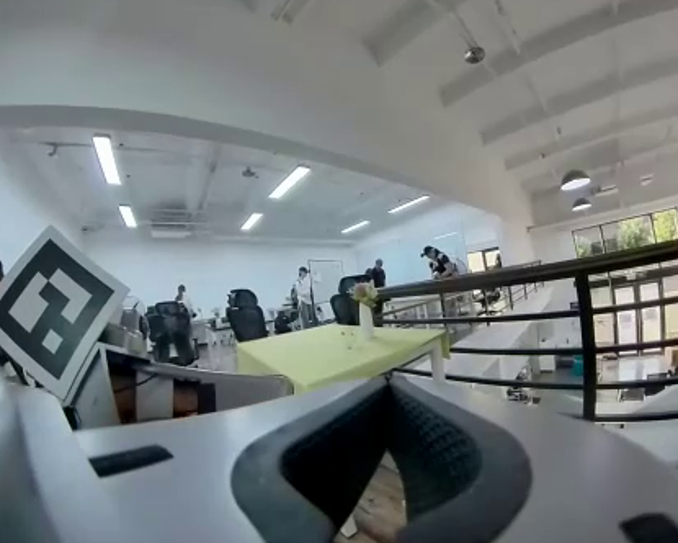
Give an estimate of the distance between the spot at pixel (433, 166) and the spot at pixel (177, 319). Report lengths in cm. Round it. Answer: 380 centimeters.
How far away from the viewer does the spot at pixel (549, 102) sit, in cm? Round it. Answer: 269 centimeters.
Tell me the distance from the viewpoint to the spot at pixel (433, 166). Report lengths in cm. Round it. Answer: 285 centimeters.
